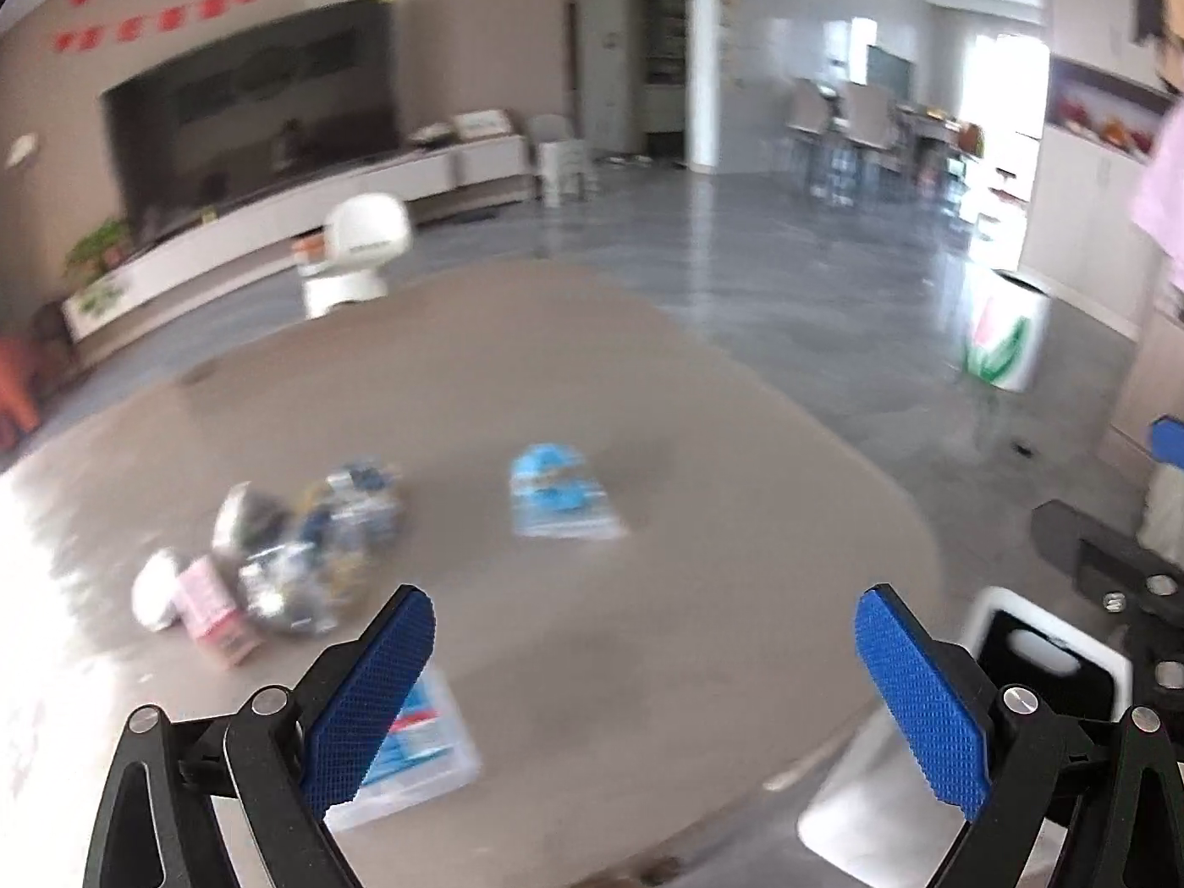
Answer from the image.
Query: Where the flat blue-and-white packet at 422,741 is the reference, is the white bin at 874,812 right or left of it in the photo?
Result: right
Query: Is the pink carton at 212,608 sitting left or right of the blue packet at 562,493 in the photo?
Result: left
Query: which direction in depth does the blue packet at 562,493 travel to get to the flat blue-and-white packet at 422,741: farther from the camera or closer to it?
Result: closer
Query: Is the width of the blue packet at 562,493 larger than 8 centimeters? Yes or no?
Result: no
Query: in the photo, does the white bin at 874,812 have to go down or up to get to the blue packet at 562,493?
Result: up
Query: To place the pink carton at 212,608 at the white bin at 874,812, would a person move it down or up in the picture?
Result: down
